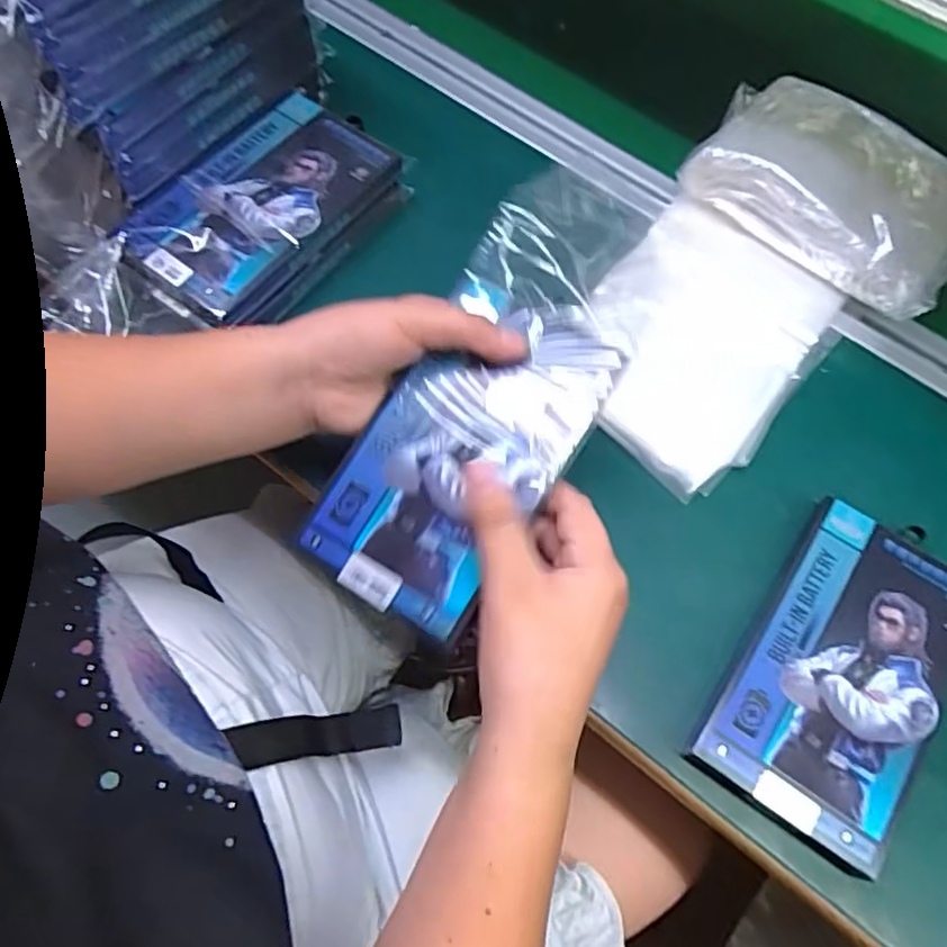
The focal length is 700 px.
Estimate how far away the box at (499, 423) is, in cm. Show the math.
Endpoints: (571, 282), (361, 600)
True size: about 18.4 cm
Size in pixels = sqrt((571 - 361)^2 + (600 - 282)^2) = 381 px
Depth = focal length * true size / size in pixels = 700 * 18.4 / 381 = 33.8 cm
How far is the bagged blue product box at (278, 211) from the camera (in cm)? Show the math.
Endpoints: (167, 305), (358, 129)
True size: about 16.5 cm
Size in pixels = sqrt((358 - 167)^2 + (305 - 129)^2) = 260 px
Depth = focal length * true size / size in pixels = 700 * 16.5 / 260 = 44.4 cm
